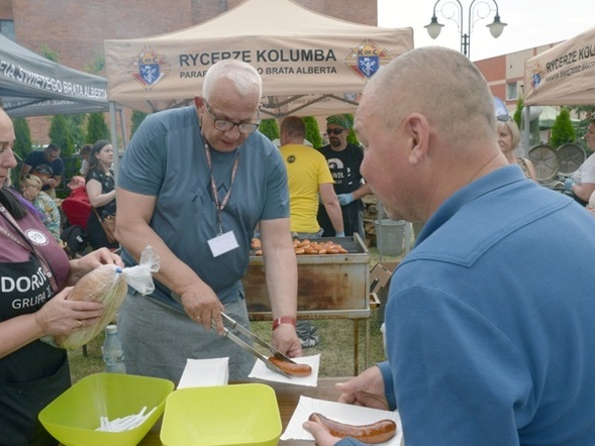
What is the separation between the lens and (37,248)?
176cm

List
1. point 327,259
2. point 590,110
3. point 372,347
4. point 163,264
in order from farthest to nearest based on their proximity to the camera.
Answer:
point 590,110, point 372,347, point 327,259, point 163,264

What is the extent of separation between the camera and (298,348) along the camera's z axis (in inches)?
83.2

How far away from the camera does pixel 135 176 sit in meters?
2.19

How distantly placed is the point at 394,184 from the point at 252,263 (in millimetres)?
3042

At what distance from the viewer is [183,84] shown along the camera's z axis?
15.2 ft

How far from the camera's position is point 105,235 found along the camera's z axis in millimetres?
5708

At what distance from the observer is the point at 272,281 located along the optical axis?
7.92ft

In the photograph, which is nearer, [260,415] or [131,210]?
[260,415]

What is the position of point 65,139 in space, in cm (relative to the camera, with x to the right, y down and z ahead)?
(-707, -253, 1626)

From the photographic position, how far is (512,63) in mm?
36293

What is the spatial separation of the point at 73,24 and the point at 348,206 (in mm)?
22769

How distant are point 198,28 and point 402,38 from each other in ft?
6.56

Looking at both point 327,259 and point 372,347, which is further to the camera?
point 372,347

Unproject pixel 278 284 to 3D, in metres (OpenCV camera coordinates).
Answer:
(-0.09, 0.27, 2.38)

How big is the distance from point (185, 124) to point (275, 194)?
0.49 m

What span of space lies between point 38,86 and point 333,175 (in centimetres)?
334

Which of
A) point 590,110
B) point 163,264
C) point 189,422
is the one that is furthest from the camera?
point 590,110

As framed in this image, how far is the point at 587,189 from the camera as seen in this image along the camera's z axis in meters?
5.10

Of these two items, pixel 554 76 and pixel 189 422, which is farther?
pixel 554 76

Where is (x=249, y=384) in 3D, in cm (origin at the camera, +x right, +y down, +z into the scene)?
(-15, 49, 160)

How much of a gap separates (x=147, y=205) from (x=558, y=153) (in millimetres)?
11287

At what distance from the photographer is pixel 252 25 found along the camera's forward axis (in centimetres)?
516
